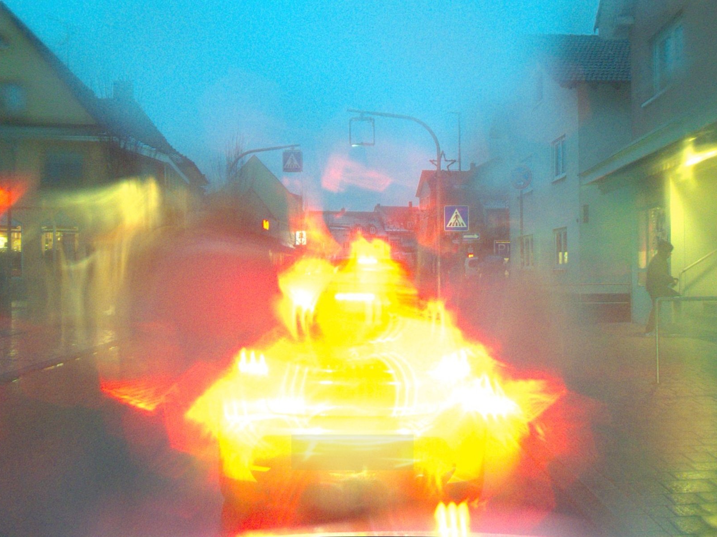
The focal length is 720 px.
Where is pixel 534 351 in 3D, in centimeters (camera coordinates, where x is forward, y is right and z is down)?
(1198, 293, 132)

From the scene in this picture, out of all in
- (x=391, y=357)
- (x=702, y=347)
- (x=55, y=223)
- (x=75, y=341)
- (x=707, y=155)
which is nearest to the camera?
(x=391, y=357)

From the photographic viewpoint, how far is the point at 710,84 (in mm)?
12803

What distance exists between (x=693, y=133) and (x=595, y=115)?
1066 centimetres

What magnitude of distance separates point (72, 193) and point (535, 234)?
21.6m

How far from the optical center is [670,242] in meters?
13.2

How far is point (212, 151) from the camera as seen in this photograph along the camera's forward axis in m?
28.4

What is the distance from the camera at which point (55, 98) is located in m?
34.2

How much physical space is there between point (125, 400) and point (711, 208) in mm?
11111

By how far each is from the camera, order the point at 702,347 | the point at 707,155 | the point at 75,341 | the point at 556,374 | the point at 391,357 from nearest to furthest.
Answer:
the point at 391,357, the point at 556,374, the point at 702,347, the point at 707,155, the point at 75,341

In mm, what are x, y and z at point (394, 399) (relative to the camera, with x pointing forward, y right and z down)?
(4235, 211, 734)

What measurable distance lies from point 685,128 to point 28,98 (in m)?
31.2

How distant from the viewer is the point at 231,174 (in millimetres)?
28678

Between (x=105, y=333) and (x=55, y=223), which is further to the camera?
(x=55, y=223)

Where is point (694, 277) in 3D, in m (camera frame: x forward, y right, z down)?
(13.76, 6.47, 0.17)

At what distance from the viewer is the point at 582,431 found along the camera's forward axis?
21.3 feet

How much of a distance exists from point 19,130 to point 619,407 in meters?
32.9

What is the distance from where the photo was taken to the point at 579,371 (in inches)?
383

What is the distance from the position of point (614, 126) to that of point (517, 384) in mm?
14424

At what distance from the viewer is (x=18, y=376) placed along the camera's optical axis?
35.3ft

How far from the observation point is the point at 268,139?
93.9 ft

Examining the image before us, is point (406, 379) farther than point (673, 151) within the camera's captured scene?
No

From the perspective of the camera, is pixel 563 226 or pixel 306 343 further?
pixel 563 226
